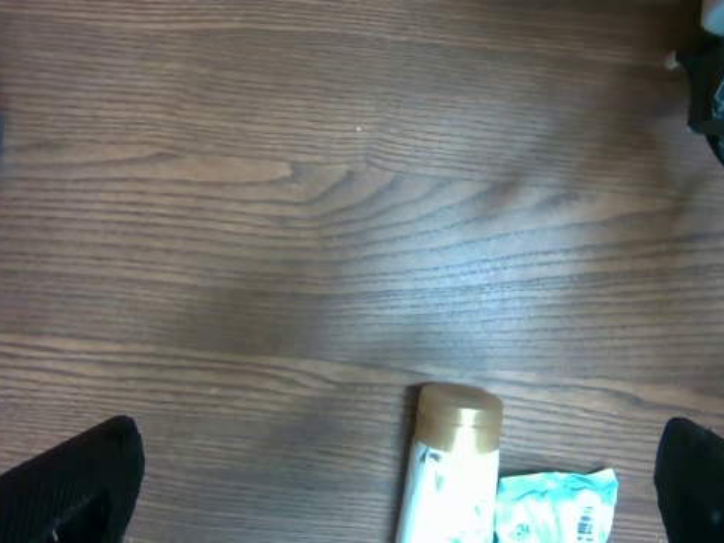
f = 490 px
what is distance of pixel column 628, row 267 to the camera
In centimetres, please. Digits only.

30.5

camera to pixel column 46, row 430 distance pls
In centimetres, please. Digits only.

30.9

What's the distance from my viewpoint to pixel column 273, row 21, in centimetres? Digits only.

32.1

